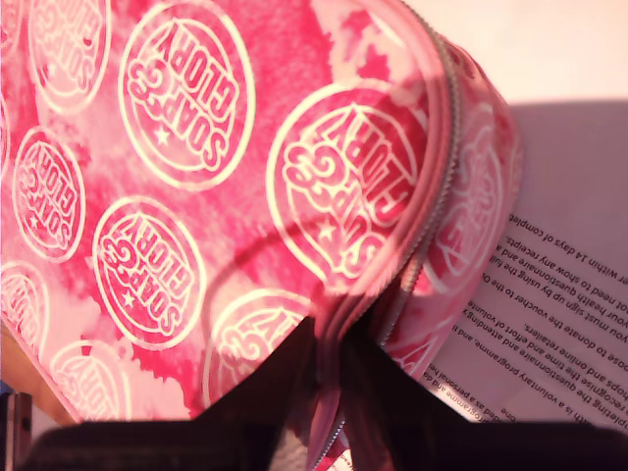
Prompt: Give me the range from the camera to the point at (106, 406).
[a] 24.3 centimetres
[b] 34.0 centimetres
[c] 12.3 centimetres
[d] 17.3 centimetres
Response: d

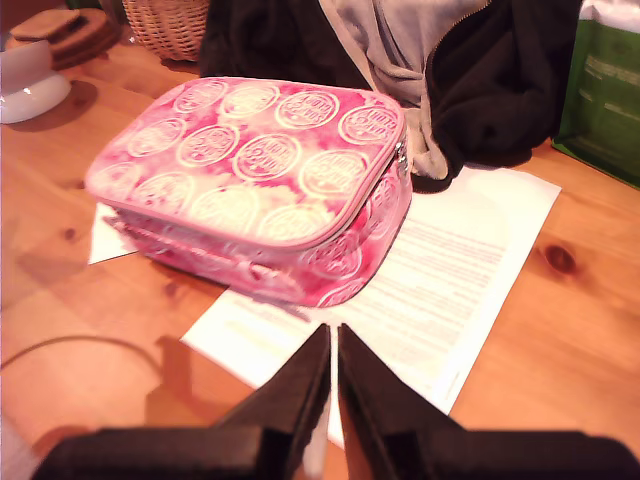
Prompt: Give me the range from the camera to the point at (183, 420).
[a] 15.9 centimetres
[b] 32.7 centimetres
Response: b

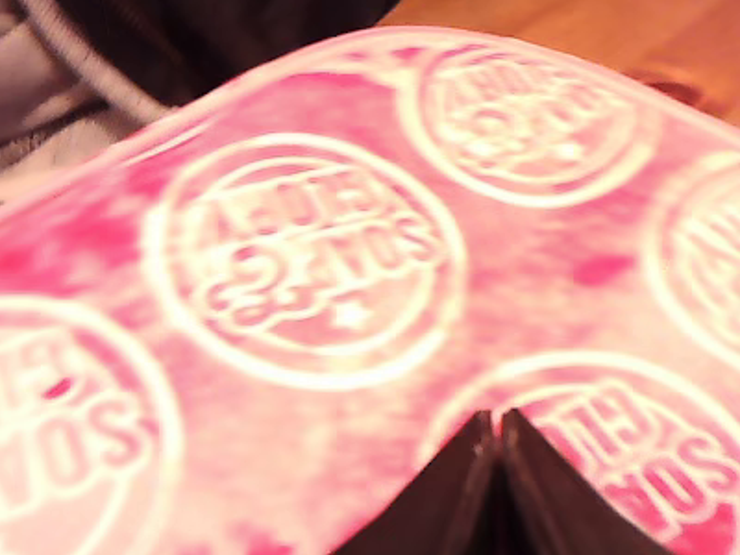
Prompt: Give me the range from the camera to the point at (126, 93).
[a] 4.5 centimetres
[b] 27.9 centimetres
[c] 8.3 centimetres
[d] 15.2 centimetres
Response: b

